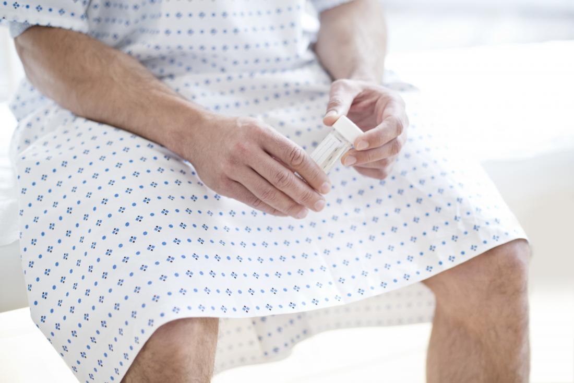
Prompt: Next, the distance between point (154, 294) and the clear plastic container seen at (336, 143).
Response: 25.9 cm

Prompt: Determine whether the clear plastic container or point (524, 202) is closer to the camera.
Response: the clear plastic container

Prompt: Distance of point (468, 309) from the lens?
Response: 107.1 cm

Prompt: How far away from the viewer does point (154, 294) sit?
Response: 88.6 cm

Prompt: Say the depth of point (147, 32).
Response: 113.8 cm

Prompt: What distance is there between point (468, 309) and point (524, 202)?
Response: 33.2 cm

